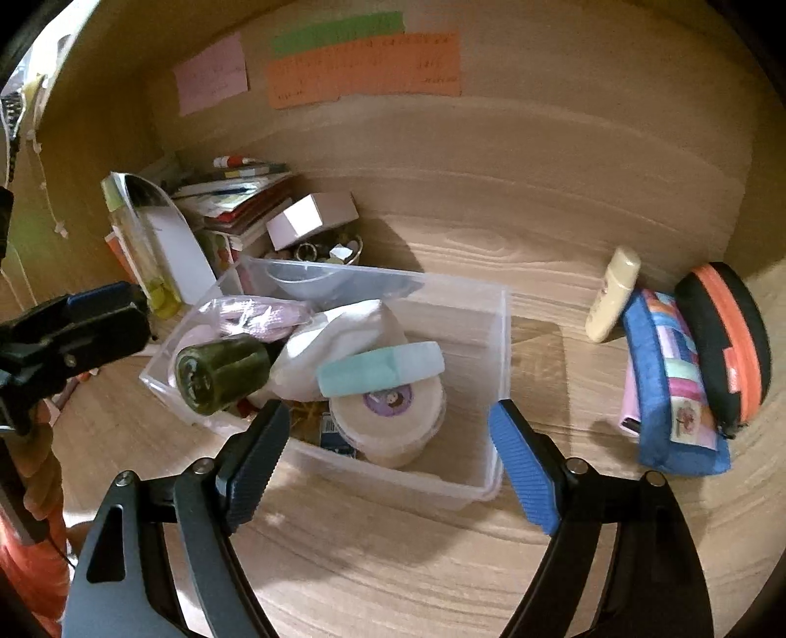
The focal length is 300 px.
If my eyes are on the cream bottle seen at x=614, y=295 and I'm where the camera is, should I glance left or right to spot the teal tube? Left.
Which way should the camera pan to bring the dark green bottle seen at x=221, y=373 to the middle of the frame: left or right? Left.
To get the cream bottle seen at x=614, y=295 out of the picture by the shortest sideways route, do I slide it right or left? Right.
